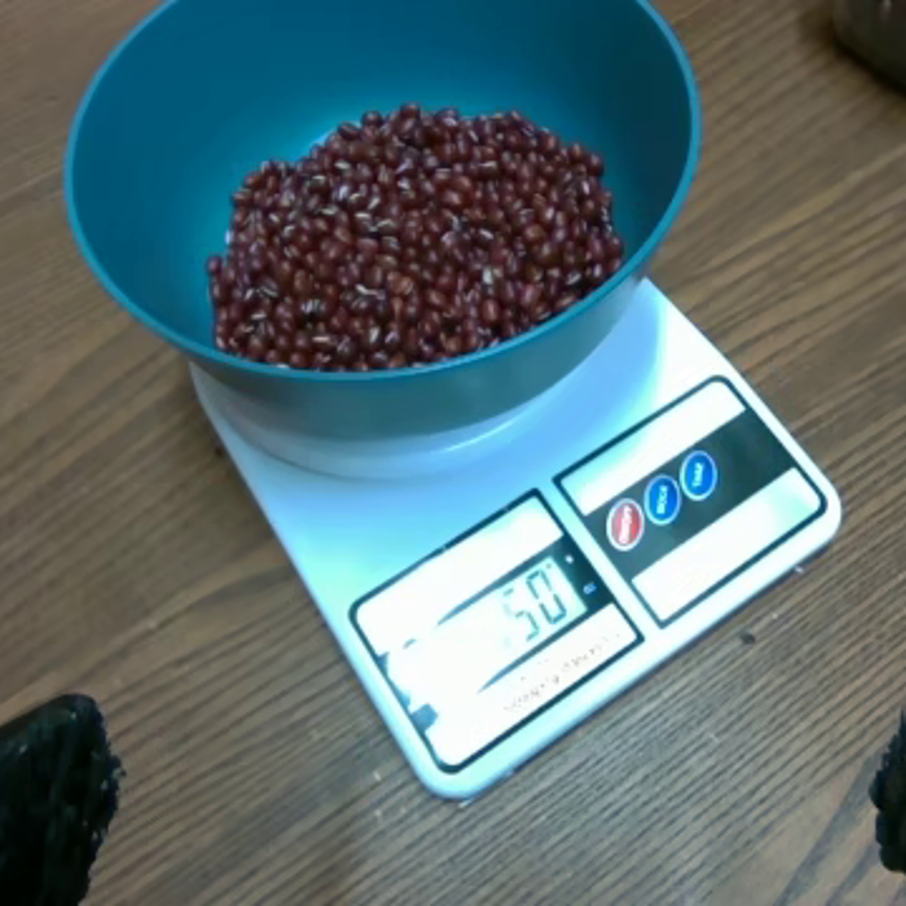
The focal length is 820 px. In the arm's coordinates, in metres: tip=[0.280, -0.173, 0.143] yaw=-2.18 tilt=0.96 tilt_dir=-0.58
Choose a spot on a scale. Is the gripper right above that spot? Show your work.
Scale: at (524, 549)
Spot straight below the gripper: (531, 837)
Gap right in the image ≈ -0.001 m
Gap up in the image ≈ 0.078 m
Image right, in the arm's axes = (cos(yaw), sin(yaw)) = (cos(-2.18), sin(-2.18)) = (-0.572, -0.820)
Image up, in the arm's axes = (-sin(yaw), cos(yaw)) = (0.820, -0.572)
Move = gap right · image right + gap up · image up = -0.001 · (-0.572, -0.820) + 0.078 · (0.820, -0.572) = (0.065, -0.044) m
Target = tip + move = (0.280, -0.173) + (0.065, -0.044) = (0.345, -0.217) m
Distance to move = √(0.065² + (-0.044)²) = 0.078 m
Lined up (within 0.02 m)? 0.078 ≥ 0.02, so no
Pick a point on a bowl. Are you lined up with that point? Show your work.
Bowl: at (235, 76)
Spot straight below the gripper: (531, 837)
Gap right in the image ≈ -0.092 m
Gap up in the image ≈ 0.216 m
Image right, in the arm's axes = (cos(yaw), sin(yaw)) = (cos(-2.18), sin(-2.18)) = (-0.572, -0.820)
Image up, in the arm's axes = (-sin(yaw), cos(yaw)) = (0.820, -0.572)
Move = gap right · image right + gap up · image up = -0.092 · (-0.572, -0.820) + 0.216 · (0.820, -0.572) = (0.230, -0.048) m
Target = tip + move = (0.280, -0.173) + (0.230, -0.048) = (0.510, -0.221) m
Distance to move = √(0.230² + (-0.048)²) = 0.235 m
Lined up (within 0.02 m)? 0.235 ≥ 0.02, so no
